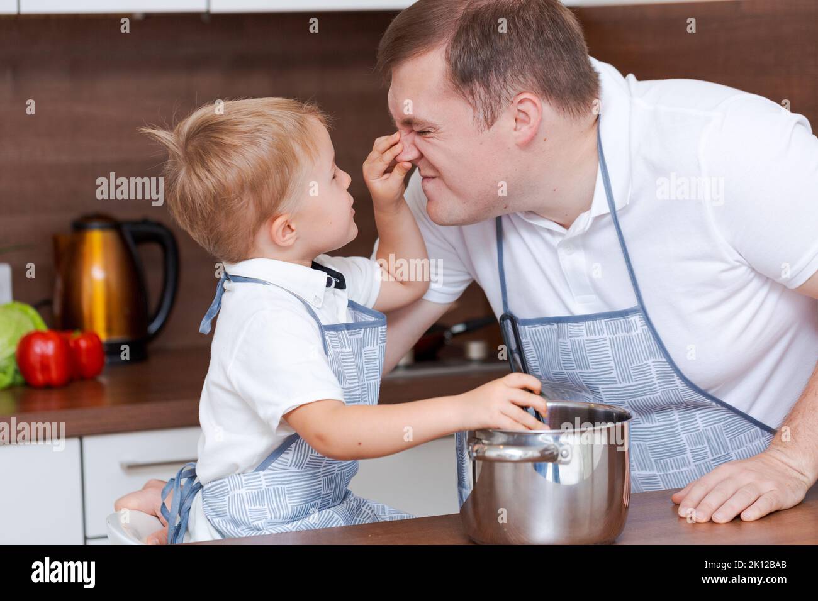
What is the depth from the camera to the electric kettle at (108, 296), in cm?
200.0
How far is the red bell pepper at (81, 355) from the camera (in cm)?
187.4
